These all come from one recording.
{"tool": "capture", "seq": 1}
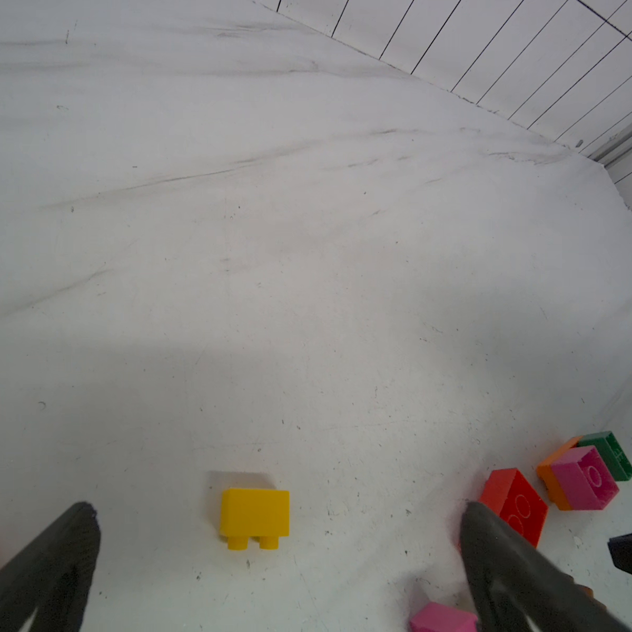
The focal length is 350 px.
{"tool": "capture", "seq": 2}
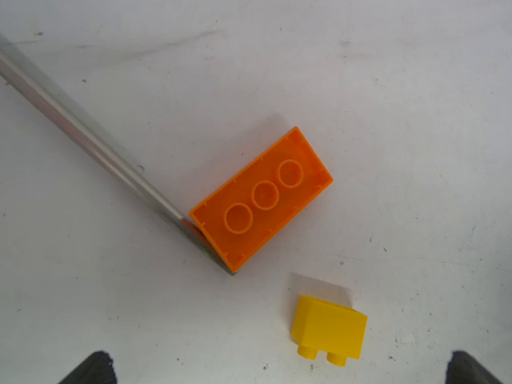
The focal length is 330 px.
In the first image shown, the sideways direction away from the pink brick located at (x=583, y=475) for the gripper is left.
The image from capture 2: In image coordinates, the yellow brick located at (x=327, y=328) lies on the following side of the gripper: right.
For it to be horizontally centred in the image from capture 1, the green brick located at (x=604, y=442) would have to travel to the left.
